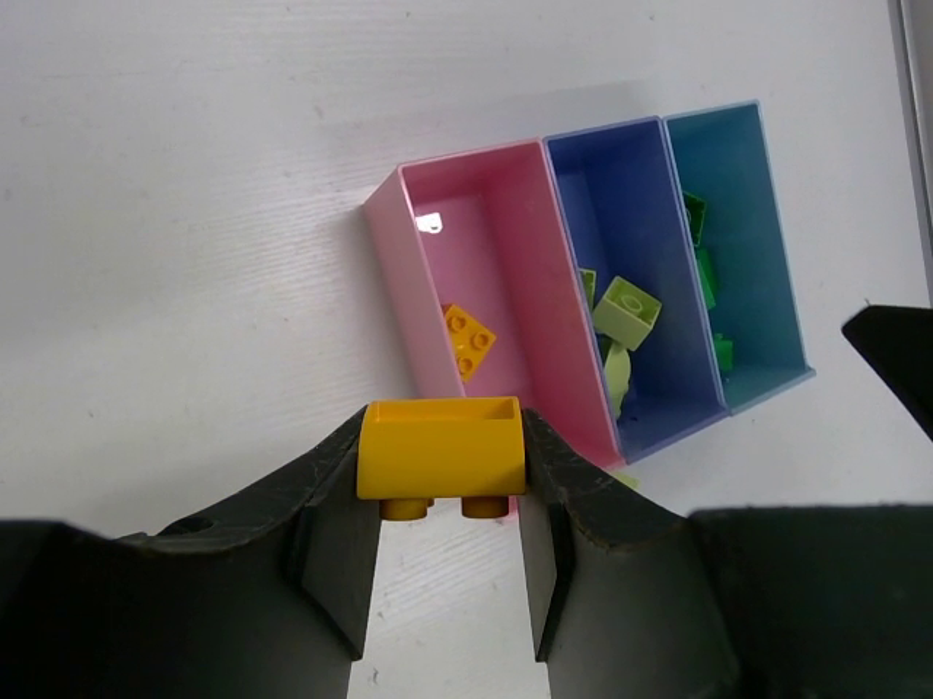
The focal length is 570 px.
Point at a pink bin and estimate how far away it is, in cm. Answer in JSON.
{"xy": [468, 229], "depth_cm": 32.8}
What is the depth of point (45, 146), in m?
0.251
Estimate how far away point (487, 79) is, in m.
0.335
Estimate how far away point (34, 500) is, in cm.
25.2
